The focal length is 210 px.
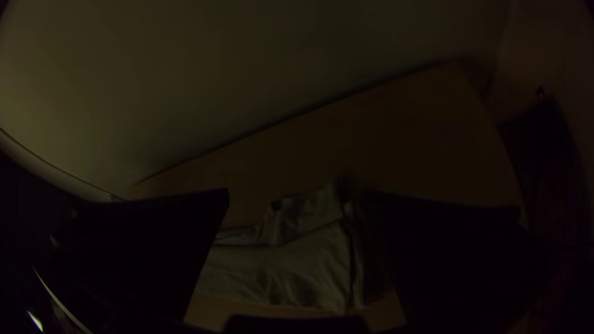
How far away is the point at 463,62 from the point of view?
36.2 centimetres

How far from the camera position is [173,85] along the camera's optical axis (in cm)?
36.6

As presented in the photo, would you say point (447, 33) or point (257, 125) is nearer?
point (447, 33)

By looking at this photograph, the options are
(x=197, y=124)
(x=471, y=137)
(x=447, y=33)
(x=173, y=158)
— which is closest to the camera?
(x=471, y=137)

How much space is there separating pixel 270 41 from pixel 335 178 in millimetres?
264

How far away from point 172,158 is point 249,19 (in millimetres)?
518

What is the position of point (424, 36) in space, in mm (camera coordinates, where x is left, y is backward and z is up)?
(-259, -334, 212)

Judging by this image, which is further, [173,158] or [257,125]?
[173,158]

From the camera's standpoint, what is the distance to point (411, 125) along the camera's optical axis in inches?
13.63

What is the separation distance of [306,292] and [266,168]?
10.49 inches

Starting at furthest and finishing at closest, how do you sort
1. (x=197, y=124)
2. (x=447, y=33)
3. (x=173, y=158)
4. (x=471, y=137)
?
(x=173, y=158) > (x=197, y=124) > (x=447, y=33) > (x=471, y=137)

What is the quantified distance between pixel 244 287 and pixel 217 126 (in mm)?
376

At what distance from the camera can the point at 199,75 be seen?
36.0cm

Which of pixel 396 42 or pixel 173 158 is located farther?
pixel 173 158

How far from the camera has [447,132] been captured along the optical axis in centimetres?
30.8

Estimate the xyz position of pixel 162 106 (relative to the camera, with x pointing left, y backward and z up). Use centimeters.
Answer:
(29.9, -40.6, 7.9)

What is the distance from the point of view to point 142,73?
12.49 inches

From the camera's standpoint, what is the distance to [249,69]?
37.3 centimetres

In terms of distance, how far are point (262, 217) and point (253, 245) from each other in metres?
0.060

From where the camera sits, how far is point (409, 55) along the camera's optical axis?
378mm

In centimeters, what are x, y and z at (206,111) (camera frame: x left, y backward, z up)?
(20.2, -44.9, 6.8)

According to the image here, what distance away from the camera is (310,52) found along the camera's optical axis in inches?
14.12

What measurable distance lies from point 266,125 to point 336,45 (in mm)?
262
